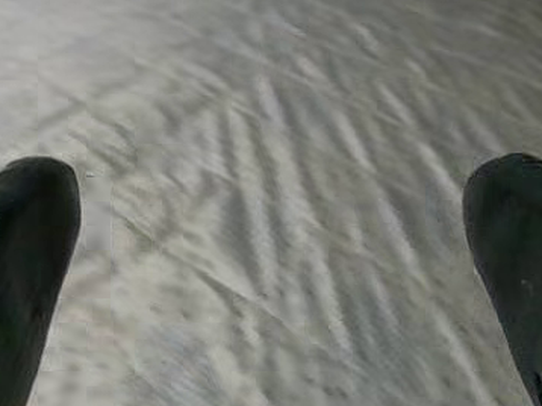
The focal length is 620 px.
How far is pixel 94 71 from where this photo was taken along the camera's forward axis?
25.08 inches

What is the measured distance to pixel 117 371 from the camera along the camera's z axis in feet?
1.306

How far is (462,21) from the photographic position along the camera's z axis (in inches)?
31.69

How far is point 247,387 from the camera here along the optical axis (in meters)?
0.401

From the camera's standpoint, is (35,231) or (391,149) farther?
(391,149)

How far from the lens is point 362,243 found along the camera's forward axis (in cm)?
50.1

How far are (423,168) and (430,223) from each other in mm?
71

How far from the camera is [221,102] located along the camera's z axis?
0.620 m

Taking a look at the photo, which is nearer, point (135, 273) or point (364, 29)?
point (135, 273)

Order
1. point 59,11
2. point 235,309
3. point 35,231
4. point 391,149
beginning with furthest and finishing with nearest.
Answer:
point 59,11, point 391,149, point 235,309, point 35,231

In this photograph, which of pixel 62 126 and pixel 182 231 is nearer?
pixel 182 231

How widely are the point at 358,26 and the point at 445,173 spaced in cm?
27.6

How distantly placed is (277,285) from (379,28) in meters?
0.435

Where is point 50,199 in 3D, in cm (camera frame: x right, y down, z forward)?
(-3.2, -0.1, 8.8)

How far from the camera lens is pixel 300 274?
470 mm

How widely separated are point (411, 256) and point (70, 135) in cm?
31.9

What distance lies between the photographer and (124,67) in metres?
0.647

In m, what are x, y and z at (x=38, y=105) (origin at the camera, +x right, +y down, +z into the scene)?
(-0.228, -0.095, 0.588)

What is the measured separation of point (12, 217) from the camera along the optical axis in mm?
75

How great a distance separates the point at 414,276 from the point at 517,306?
40.0 centimetres

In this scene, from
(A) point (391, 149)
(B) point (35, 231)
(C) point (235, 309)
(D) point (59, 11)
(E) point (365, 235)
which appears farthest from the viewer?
(D) point (59, 11)

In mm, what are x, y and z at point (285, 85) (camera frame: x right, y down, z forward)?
(15, -125, 653)

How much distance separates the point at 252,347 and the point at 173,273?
83 mm
